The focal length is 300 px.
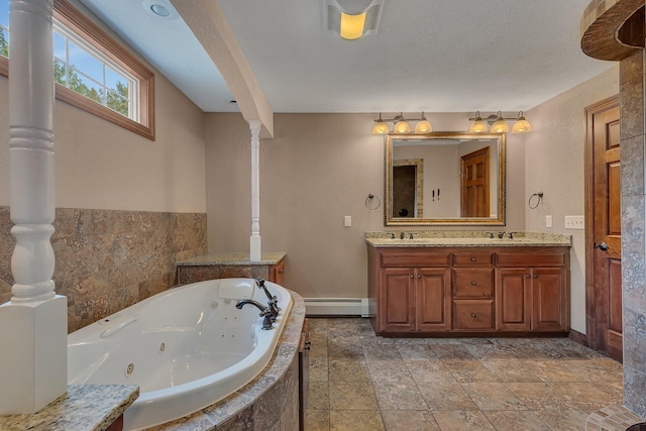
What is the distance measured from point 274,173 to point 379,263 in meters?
1.55

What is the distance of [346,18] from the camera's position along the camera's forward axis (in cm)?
168

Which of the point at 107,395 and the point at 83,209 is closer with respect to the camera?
the point at 107,395

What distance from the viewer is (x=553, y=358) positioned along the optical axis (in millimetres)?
2412

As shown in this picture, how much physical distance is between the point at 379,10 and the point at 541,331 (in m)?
3.03

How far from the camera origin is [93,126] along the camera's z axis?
1.76 meters

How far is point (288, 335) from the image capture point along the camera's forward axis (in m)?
1.46

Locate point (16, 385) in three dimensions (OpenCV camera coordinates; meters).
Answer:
(-0.58, 0.32, 0.57)

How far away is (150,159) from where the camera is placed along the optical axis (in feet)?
7.68

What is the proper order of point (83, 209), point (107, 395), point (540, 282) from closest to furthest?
point (107, 395) < point (83, 209) < point (540, 282)

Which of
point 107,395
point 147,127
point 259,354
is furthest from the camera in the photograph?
point 147,127

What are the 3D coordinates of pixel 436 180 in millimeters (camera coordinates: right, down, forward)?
(1284, -399, 3381)

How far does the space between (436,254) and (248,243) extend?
79.0 inches

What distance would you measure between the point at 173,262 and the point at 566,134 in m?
3.78

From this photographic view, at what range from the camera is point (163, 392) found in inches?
35.3

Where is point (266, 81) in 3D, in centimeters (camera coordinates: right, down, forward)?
(-49, -116, 259)

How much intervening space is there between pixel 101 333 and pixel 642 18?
3032 millimetres

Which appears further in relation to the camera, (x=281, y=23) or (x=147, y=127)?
(x=147, y=127)

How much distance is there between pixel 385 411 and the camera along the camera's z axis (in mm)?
1782

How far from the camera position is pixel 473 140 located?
3.38 m

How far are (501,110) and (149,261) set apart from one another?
12.4 feet

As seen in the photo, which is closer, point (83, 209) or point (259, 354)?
point (259, 354)

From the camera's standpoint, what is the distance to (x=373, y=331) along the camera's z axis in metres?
2.96
